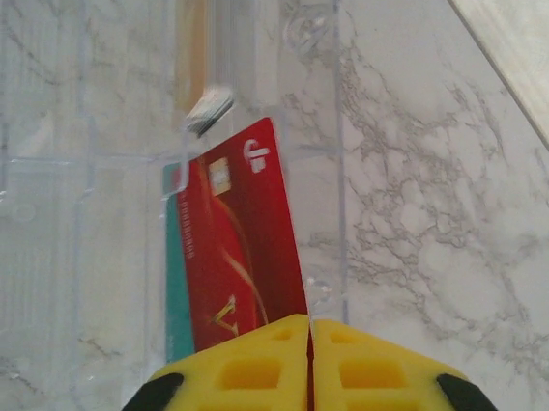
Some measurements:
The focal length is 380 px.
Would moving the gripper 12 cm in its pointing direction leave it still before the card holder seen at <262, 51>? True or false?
true
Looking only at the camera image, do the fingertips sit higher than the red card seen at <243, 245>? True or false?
false
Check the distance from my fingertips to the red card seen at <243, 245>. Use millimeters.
31
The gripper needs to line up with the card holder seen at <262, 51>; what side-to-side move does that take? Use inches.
left by 1.2
